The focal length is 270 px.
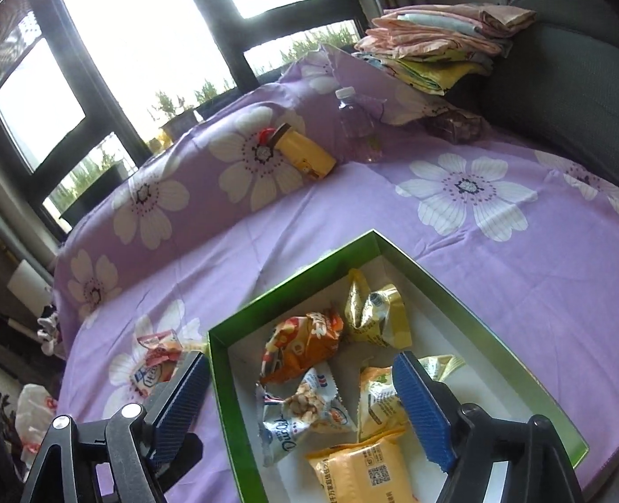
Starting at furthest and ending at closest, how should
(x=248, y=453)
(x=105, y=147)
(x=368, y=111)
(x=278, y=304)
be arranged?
(x=105, y=147) → (x=368, y=111) → (x=278, y=304) → (x=248, y=453)

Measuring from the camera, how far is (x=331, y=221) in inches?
16.94

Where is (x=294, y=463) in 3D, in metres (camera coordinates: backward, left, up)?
(-0.189, 0.012, -0.186)

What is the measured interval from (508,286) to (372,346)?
0.168 m

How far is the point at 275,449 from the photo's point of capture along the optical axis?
0.176 metres

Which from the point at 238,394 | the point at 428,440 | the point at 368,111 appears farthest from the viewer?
the point at 368,111

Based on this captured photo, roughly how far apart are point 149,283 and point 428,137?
71.4 cm

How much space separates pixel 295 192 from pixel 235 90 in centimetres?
88.7

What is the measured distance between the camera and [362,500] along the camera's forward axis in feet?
0.413

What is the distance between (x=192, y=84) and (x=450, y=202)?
124.5 centimetres

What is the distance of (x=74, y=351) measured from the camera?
46.1 cm

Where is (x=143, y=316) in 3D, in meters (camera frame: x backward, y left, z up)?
(-0.426, 0.304, -0.112)

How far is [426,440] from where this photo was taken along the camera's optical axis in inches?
2.73

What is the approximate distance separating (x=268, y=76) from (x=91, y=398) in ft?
4.426

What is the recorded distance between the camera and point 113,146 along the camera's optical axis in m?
1.004

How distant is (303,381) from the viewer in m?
0.213

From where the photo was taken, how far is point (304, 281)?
27.5cm

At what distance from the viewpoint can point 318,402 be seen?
192mm

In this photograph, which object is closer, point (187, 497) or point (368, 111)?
point (187, 497)

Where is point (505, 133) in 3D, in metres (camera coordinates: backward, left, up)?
(-0.495, -0.471, 0.299)

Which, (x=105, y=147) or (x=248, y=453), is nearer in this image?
(x=248, y=453)

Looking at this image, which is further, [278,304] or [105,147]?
[105,147]

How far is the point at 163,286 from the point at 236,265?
0.184 m
